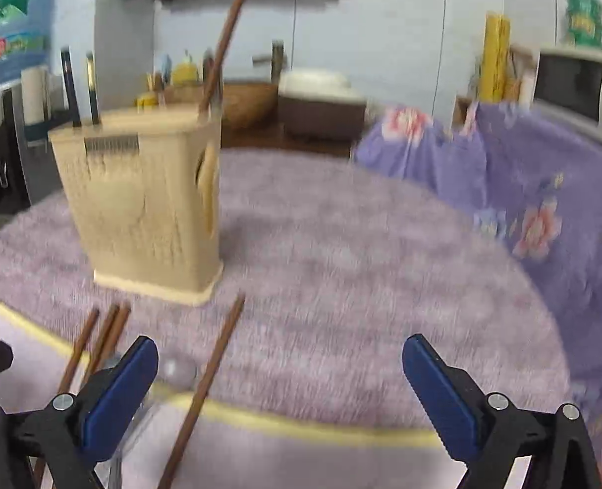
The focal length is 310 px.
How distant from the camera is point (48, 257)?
0.913 ft

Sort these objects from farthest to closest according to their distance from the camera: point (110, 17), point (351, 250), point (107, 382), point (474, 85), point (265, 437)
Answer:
point (474, 85) → point (110, 17) → point (351, 250) → point (265, 437) → point (107, 382)

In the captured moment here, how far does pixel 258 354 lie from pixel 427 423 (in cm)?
13.5

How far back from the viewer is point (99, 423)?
5.5 cm

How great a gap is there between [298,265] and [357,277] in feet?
0.20

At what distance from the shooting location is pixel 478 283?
304 millimetres

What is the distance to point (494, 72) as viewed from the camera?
2.593ft

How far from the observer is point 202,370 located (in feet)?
0.65

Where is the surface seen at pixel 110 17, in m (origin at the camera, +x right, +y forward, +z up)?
(-0.613, 0.651, 0.770)

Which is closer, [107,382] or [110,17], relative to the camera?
[107,382]

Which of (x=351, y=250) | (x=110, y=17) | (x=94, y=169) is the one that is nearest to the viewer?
(x=94, y=169)

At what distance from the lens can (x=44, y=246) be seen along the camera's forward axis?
295 millimetres

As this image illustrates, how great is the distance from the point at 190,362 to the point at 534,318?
348 mm

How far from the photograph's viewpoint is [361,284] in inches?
11.64

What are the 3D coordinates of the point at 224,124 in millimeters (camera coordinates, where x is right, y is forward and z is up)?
(-208, 786, 337)

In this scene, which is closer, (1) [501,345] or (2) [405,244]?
(1) [501,345]

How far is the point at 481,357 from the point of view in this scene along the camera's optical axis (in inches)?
8.52

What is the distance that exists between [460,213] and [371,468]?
41.4 cm

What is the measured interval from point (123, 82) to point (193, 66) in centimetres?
28.8

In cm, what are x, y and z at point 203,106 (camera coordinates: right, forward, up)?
(-6.6, 18.8, 9.6)

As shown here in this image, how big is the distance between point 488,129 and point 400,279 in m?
0.85

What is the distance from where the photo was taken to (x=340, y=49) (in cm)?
99.5

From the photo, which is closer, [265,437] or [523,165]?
[265,437]
